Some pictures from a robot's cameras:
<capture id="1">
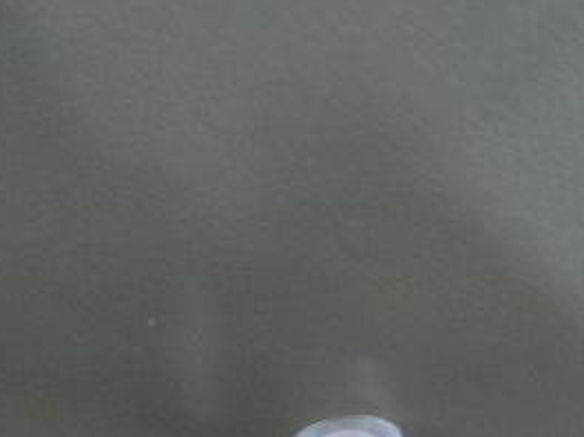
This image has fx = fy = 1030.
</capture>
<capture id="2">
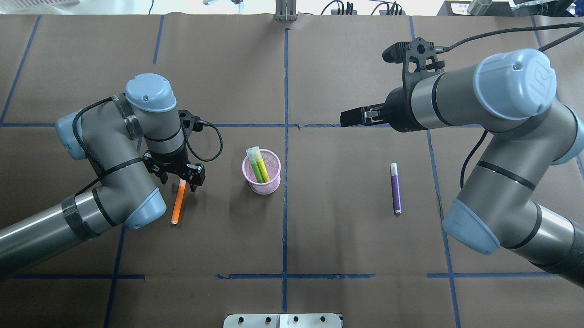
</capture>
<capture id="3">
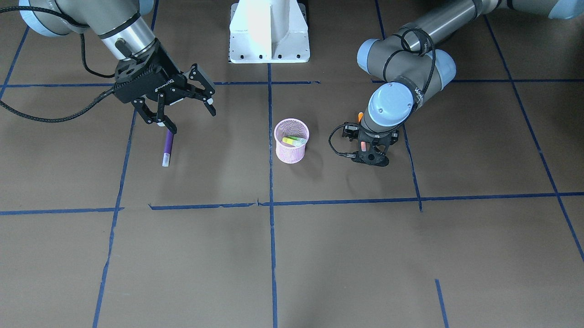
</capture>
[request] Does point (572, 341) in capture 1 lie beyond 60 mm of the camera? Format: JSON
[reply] {"estimate": true}
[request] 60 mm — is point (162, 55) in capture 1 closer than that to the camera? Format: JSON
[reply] {"estimate": false}
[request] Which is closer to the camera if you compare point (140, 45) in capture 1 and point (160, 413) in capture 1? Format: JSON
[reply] {"estimate": "point (140, 45) in capture 1"}
